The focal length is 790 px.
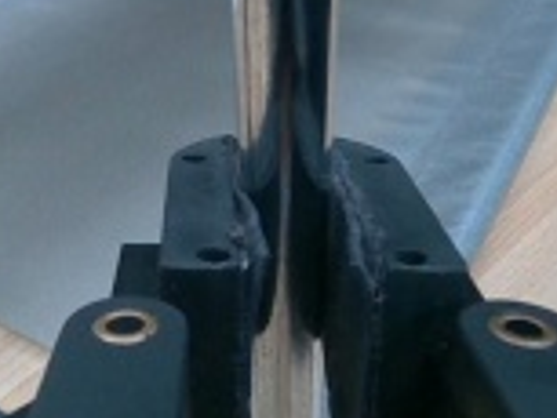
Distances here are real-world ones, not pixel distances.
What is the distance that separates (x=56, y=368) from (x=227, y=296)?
0.019 meters

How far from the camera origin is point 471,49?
12.67 inches

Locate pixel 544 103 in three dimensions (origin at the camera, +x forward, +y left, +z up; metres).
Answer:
(0.290, -0.094, 0.038)

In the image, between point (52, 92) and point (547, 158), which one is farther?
point (52, 92)

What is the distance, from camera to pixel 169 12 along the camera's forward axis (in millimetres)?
349

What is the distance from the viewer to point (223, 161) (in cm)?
9.9

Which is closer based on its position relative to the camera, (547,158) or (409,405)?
(409,405)

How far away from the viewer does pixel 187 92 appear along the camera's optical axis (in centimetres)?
29.5

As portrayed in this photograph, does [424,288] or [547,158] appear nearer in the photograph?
[424,288]

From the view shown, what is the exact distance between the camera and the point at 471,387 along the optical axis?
0.234 feet

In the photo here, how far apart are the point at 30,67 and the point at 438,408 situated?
0.268m

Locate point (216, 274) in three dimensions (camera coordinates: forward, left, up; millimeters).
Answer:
(77, 6, -6)

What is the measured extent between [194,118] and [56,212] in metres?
0.066

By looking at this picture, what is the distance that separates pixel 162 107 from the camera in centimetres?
28.8

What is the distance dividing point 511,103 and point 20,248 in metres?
0.177

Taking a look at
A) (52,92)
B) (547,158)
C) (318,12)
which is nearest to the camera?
(318,12)

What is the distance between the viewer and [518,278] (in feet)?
0.729

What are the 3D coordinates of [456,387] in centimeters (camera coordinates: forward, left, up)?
(7.5, -1.6, -1.6)

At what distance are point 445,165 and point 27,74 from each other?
16.6 centimetres

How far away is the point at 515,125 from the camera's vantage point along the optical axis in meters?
0.279

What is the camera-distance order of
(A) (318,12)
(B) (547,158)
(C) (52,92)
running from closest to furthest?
(A) (318,12), (B) (547,158), (C) (52,92)

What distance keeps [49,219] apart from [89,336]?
177 mm

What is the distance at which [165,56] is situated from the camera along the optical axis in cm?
31.7
